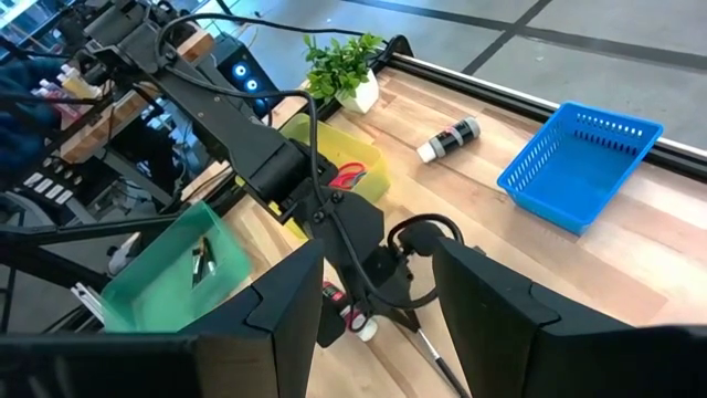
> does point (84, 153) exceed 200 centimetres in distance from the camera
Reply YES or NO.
NO
